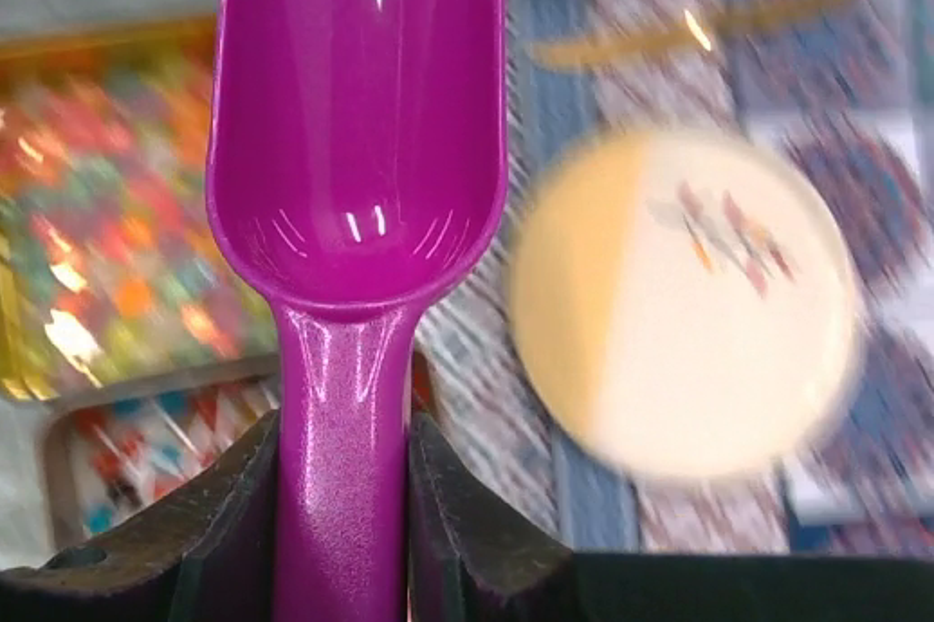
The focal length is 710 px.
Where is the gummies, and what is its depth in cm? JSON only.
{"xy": [105, 256], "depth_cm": 36.5}
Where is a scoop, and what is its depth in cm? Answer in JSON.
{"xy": [357, 110], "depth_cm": 15.7}
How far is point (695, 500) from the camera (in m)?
0.393
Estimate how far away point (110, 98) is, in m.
0.375
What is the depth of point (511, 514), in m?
0.091
